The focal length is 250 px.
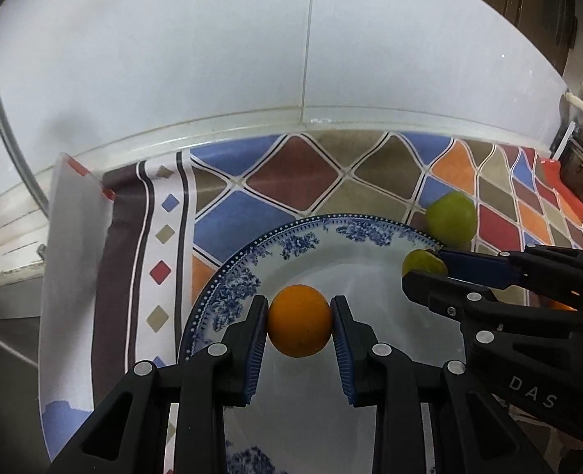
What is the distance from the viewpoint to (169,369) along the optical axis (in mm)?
71

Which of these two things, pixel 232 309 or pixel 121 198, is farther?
pixel 121 198

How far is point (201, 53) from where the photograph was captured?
15.6 centimetres

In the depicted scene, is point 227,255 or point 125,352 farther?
point 227,255

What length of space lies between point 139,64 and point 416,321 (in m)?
0.288

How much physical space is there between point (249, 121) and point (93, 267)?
189 millimetres

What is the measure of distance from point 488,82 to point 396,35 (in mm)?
181

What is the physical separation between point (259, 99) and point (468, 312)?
8.81 inches

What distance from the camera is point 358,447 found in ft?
0.319

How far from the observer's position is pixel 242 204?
0.216 meters

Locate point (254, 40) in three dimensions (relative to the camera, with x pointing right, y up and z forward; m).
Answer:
(-0.031, 0.161, 0.159)

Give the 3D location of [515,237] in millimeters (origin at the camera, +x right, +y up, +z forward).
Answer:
(261, 0, 208)

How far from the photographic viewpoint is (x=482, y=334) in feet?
0.203

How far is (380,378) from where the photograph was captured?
6.7cm

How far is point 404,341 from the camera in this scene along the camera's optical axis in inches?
5.47

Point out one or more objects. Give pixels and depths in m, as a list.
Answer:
- blue-and-white plate (236, 284): 0.153 m
- orange fruit (300, 320): 0.102 m
- white tiled wall (302, 62): 0.185 m

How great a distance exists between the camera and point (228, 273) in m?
0.156

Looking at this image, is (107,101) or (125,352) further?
(107,101)
